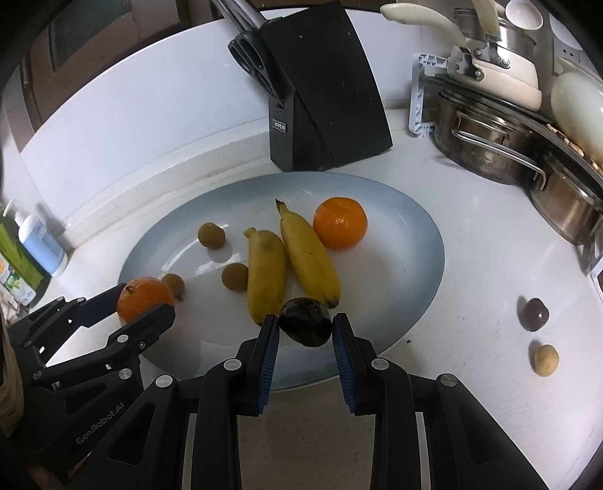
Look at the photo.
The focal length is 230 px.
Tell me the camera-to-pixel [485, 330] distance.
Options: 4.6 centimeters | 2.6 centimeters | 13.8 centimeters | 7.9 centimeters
13.8 centimeters
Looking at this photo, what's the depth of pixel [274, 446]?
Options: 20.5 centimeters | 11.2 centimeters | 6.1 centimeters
11.2 centimeters
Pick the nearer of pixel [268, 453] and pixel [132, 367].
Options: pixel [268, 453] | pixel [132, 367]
pixel [132, 367]
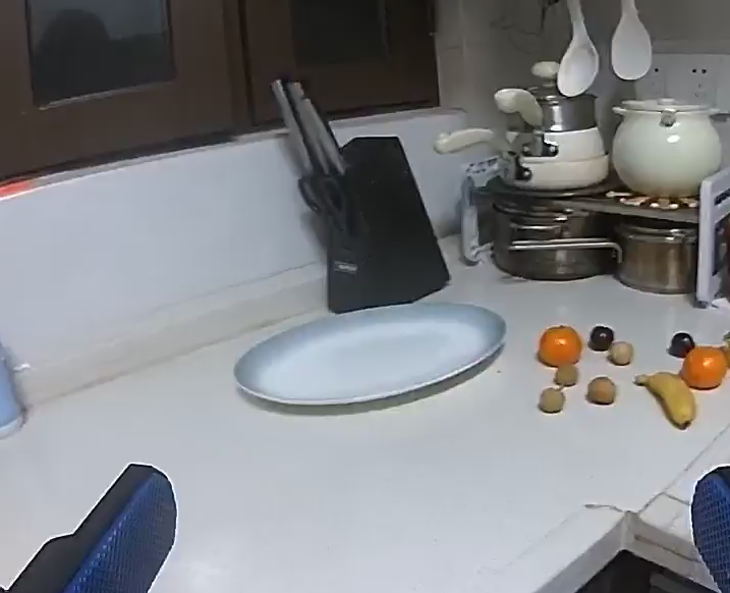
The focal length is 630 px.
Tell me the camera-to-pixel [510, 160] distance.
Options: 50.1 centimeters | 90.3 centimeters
90.3 centimeters
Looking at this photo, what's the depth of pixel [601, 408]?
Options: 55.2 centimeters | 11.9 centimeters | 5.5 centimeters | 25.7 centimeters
55.2 centimeters
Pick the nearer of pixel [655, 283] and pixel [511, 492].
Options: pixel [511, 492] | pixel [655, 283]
pixel [511, 492]
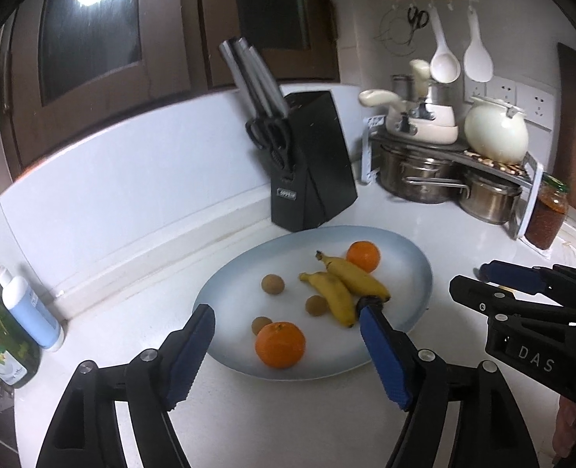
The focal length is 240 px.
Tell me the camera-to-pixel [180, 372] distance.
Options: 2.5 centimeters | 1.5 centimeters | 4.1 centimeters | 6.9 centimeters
6.9 centimeters
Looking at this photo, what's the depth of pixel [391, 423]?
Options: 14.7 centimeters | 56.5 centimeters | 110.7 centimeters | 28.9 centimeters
14.7 centimeters
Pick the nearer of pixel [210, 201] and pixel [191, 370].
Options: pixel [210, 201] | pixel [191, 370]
pixel [191, 370]
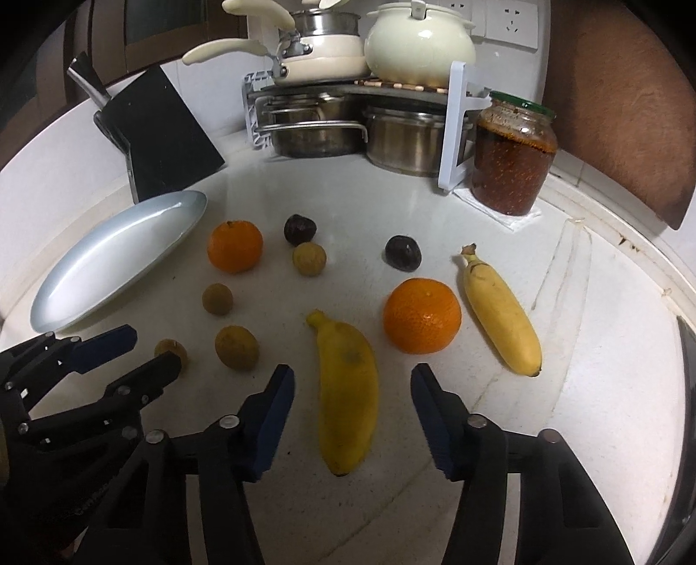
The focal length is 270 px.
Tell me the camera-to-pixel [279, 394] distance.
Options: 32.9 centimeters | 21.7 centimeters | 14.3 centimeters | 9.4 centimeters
9.4 centimeters
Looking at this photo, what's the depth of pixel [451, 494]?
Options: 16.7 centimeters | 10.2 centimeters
10.2 centimeters
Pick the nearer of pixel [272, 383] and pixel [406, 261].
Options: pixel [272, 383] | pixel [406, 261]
pixel [272, 383]
